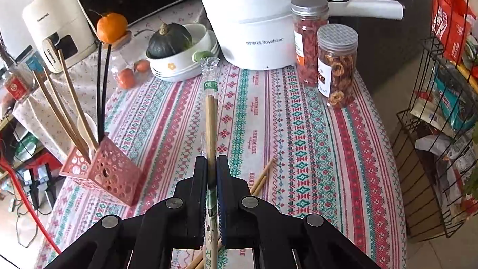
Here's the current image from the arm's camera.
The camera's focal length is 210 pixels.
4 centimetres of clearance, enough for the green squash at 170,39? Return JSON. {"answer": false}
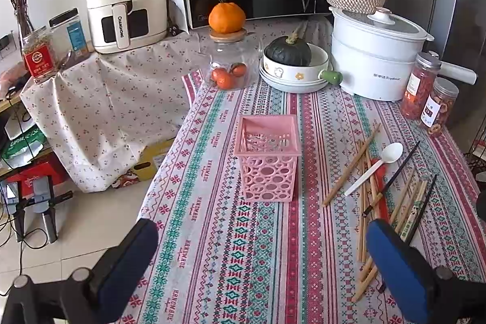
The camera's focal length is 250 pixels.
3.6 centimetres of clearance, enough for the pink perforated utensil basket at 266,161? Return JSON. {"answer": false}
